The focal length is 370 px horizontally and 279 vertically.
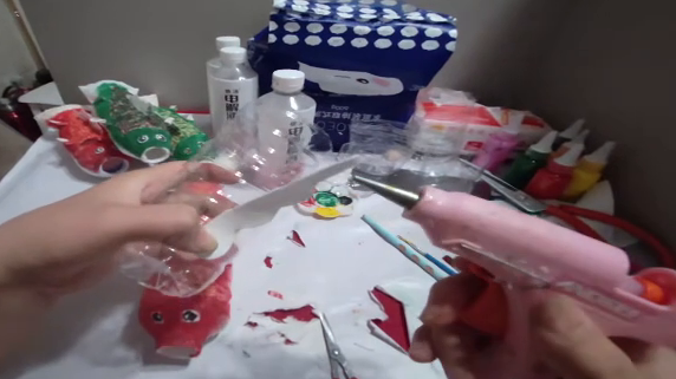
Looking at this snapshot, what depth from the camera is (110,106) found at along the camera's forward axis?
15.94 inches

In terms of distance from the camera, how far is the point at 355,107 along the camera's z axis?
0.51m

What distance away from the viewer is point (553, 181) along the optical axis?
0.47m

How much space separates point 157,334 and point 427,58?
0.43 m

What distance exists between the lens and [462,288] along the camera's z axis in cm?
18.3

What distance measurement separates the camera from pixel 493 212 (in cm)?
14.9

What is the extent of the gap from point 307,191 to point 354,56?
325mm

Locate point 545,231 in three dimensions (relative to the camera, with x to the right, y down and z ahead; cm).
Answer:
(7.0, 1.8, 15.0)

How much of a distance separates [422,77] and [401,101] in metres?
0.06

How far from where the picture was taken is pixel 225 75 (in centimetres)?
44.0

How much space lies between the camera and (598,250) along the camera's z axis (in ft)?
0.50

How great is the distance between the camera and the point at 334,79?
47.9cm

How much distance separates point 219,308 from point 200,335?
2.5cm

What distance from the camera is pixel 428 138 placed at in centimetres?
53.6

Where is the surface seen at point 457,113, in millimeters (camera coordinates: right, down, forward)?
(159, -141, 535)

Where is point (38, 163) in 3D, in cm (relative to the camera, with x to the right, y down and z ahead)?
(-42.6, -4.5, 45.4)
